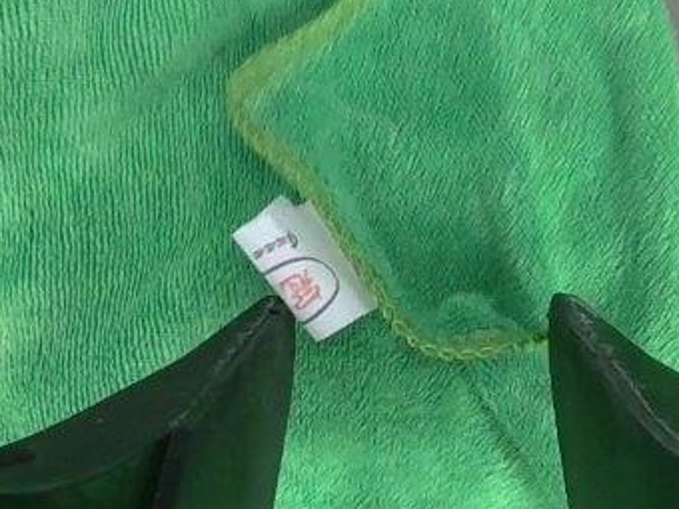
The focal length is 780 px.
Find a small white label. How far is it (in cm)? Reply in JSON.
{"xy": [286, 242], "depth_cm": 15.6}
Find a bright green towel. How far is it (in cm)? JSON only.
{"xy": [58, 52], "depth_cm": 14.7}
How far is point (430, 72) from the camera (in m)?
0.16
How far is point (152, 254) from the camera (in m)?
0.16
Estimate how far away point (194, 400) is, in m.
0.09
